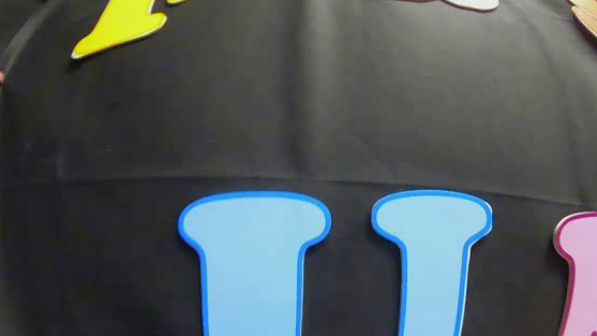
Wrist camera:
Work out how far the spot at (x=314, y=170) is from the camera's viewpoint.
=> 36.5 cm.
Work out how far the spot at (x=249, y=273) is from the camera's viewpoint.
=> 33.1 cm.
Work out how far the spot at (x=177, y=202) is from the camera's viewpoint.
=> 36.8 cm.
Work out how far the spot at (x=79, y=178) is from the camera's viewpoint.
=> 39.6 cm.
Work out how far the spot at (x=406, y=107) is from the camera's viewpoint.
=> 37.9 cm.
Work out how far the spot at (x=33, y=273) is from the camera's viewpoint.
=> 36.1 cm.
